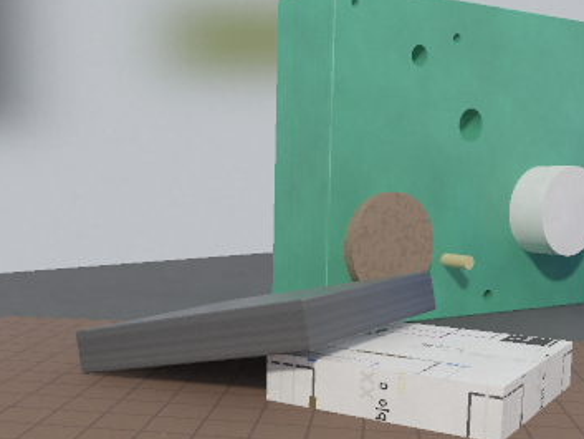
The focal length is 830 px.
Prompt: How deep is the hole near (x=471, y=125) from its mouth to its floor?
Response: About 1.2 centimeters.

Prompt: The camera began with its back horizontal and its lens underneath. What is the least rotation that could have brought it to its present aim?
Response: About 87 degrees.

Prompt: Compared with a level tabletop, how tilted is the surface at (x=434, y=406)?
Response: About 90 degrees.

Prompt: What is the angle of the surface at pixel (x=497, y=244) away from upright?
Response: About 0 degrees.

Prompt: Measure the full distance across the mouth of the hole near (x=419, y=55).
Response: About 1.1 centimeters.

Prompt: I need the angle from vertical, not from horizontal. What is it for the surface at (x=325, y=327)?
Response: About 12 degrees.

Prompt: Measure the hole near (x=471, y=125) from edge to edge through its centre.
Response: About 1.8 centimeters.

